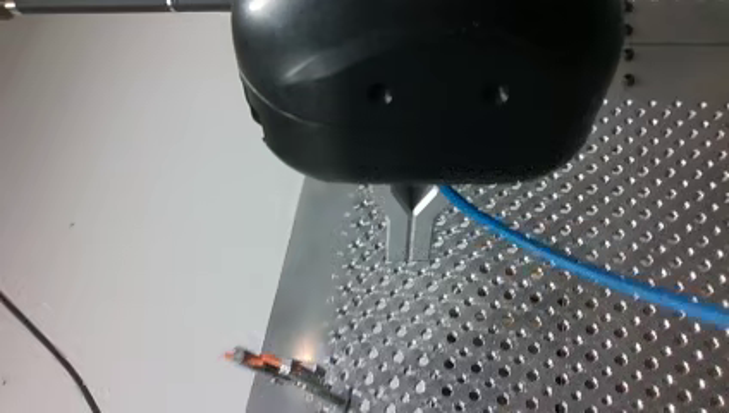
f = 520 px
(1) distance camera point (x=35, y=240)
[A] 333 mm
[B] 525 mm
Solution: [B]
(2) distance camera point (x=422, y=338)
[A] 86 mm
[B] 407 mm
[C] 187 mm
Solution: [B]
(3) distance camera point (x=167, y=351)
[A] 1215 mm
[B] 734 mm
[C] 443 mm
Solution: [C]
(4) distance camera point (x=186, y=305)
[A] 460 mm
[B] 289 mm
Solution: [A]
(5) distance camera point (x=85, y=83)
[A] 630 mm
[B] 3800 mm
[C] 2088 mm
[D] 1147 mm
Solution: [A]
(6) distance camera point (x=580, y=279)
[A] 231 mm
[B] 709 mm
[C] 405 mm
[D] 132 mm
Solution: [C]
